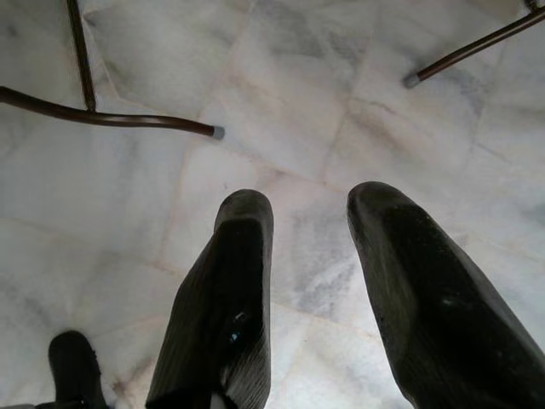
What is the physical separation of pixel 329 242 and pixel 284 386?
27.9 cm

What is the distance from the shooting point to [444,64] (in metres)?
0.739

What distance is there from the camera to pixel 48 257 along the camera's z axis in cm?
64.3

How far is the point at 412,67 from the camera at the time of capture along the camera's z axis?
2.616ft

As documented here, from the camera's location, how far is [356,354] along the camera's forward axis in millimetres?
653

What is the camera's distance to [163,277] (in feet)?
2.141

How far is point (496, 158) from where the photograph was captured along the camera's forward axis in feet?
2.503

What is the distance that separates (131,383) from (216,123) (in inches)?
20.36

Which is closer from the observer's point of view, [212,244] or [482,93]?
[212,244]

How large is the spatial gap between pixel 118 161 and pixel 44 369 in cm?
39.7

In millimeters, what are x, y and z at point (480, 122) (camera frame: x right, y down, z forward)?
(469, -175, 781)

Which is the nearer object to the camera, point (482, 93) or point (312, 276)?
point (312, 276)

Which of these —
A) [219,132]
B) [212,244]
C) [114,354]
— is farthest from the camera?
[219,132]

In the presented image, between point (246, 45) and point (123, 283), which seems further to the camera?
point (246, 45)

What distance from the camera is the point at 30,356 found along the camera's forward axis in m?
0.612

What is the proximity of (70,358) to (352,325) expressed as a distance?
510mm

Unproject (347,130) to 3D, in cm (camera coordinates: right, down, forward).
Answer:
(15.8, -14.8, 74.2)

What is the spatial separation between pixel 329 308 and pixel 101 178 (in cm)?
51.3

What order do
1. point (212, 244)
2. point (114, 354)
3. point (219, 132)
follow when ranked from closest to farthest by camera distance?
point (212, 244) → point (114, 354) → point (219, 132)

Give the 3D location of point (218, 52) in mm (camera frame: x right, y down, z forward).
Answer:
(-121, -326, 764)

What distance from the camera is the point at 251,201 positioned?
8.4cm

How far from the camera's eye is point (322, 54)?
0.783 m

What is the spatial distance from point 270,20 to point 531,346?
85.1 centimetres
